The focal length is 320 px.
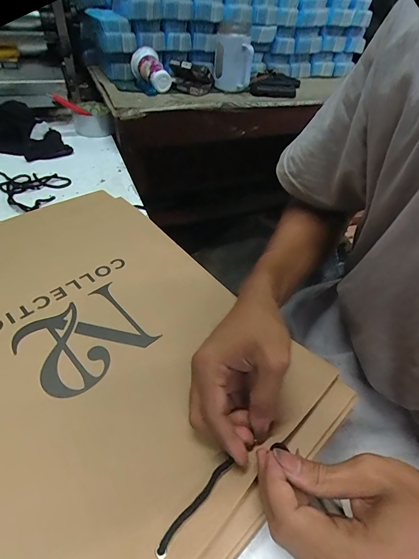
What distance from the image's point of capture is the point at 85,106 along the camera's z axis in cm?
73.6

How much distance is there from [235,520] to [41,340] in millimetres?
236

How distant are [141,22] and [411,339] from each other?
816 mm

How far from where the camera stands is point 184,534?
223mm

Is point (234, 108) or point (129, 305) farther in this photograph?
point (234, 108)

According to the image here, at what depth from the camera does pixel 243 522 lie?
0.781 feet

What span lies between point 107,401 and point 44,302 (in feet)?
0.445

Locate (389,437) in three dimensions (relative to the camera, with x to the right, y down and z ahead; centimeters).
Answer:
(19.3, 17.0, 34.2)

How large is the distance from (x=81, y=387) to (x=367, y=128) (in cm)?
34.3

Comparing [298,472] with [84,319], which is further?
[84,319]

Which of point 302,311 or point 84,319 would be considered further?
point 302,311

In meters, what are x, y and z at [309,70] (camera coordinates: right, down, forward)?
(0.295, -0.619, 0.943)

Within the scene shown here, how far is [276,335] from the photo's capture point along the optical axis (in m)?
0.259

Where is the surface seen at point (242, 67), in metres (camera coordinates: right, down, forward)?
(0.075, -0.489, 0.736)

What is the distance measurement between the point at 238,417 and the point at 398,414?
0.635 ft

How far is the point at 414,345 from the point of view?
269 mm

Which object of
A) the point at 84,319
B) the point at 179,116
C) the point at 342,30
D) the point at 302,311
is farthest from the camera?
the point at 342,30

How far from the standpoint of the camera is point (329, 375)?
1.050 ft

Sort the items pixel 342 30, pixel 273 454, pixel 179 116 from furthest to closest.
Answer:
pixel 342 30 → pixel 179 116 → pixel 273 454

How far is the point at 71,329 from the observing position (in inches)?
12.97

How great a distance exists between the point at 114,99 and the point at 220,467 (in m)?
0.666

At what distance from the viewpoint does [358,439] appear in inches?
13.76

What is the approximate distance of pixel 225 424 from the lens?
9.63 inches
